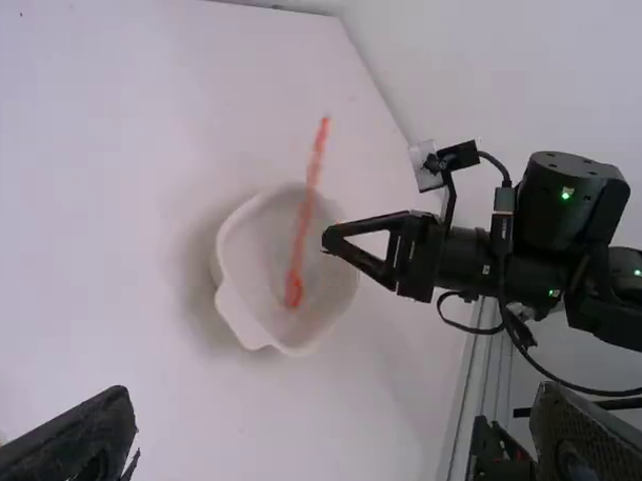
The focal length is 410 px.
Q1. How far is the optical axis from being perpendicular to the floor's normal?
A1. 34 deg

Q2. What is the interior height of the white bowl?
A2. 4.0 centimeters

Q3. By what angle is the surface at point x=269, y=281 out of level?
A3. 0 deg

